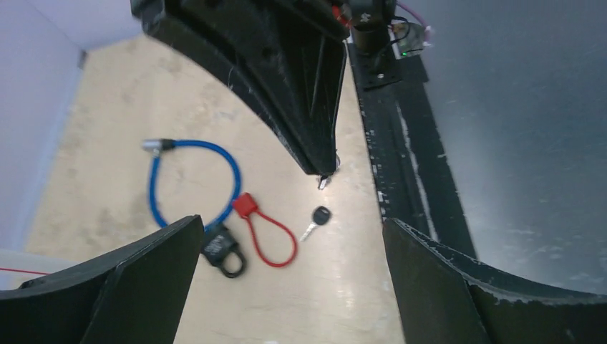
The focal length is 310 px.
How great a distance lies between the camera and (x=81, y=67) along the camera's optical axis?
856mm

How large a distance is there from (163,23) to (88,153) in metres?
0.694

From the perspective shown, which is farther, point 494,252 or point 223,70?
point 494,252

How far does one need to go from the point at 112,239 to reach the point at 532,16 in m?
0.857

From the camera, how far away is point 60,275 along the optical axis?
8.0 centimetres

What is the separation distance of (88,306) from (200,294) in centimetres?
45.0

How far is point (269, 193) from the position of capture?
1.716 ft

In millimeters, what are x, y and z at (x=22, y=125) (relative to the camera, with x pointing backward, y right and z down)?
(-687, -645, -112)

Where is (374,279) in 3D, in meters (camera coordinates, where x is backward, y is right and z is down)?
(-0.425, 0.092, 0.146)

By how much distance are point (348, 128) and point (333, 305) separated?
0.288 m

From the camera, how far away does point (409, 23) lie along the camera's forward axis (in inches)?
23.16

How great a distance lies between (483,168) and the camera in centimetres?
44.5

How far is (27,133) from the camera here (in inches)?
27.28

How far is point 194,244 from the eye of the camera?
141 mm

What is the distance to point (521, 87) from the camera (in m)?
0.483

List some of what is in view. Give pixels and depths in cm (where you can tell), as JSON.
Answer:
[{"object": "key", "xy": [319, 214], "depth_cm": 47.9}, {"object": "black padlock", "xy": [218, 246], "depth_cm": 47.6}, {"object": "blue cable lock", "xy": [232, 169]}, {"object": "red cable lock", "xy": [245, 206]}]

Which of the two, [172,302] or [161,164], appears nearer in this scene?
[172,302]

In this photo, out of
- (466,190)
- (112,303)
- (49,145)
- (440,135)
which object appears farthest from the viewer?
(49,145)
